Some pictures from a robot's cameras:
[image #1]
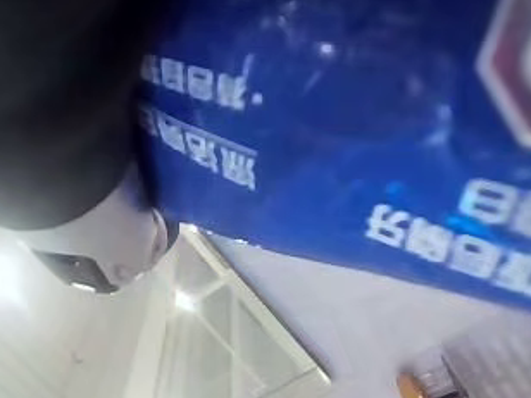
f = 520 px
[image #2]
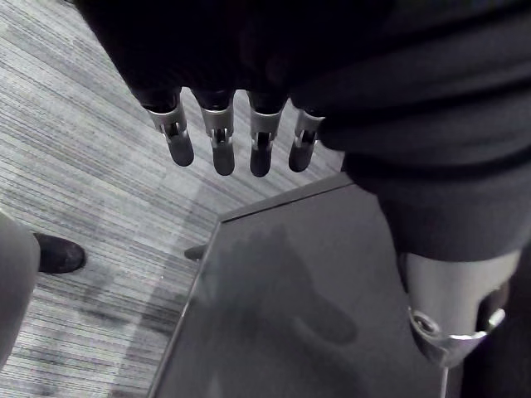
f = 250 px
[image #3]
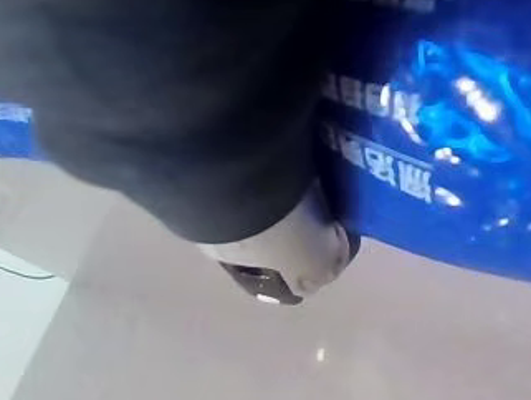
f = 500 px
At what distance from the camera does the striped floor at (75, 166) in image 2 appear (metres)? Estimated at 0.524 m.
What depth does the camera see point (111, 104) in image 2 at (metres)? Roughly 0.572 m.
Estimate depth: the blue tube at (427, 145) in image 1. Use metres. Around 0.071 m.
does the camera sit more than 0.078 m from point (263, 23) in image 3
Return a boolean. False
